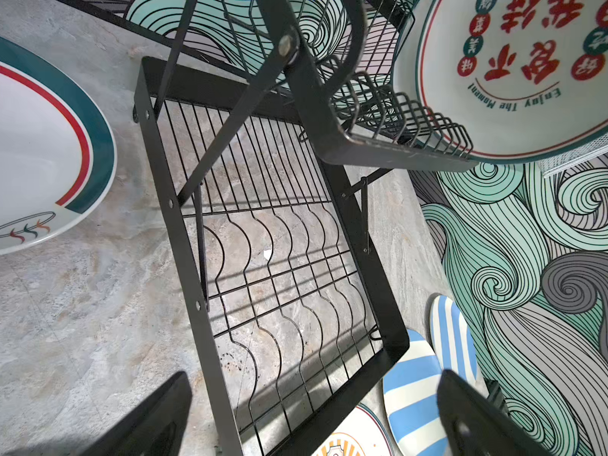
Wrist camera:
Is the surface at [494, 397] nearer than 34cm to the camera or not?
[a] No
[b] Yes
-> a
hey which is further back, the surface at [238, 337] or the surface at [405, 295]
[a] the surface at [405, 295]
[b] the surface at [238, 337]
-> a
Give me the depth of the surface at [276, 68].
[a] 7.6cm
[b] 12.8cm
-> b
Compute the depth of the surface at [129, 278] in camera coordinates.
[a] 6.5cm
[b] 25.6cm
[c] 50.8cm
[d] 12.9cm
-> b
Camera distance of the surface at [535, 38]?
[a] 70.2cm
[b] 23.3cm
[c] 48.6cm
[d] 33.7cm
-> b
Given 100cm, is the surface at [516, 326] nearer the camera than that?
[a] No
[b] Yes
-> b
